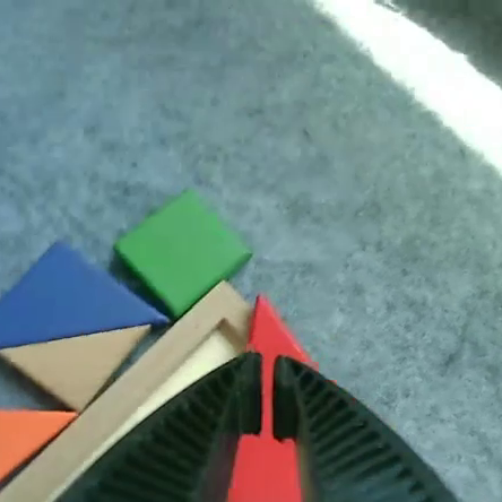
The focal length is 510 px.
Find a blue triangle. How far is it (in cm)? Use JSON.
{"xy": [65, 296], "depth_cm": 16.9}
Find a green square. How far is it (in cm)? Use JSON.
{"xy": [181, 251], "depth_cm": 17.8}
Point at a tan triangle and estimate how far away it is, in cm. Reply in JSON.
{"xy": [72, 368], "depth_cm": 16.3}
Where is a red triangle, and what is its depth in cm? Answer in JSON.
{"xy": [264, 486], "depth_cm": 15.8}
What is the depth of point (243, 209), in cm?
19.6
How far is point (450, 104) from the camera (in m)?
0.222
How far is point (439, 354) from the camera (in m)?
0.188
